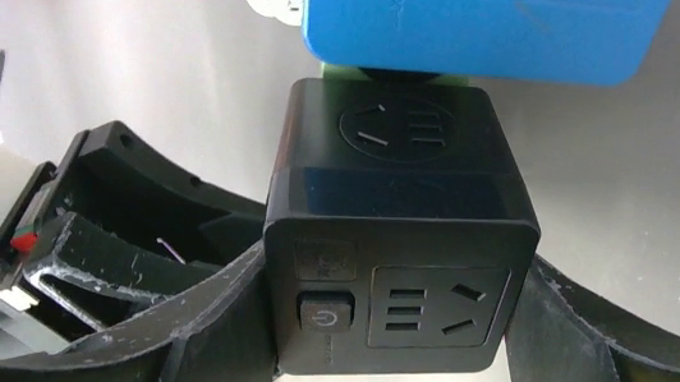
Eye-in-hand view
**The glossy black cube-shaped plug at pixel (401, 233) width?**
Around 55 mm across.

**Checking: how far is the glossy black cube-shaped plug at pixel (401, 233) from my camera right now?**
The camera is 101 mm from the glossy black cube-shaped plug at pixel (401, 233).

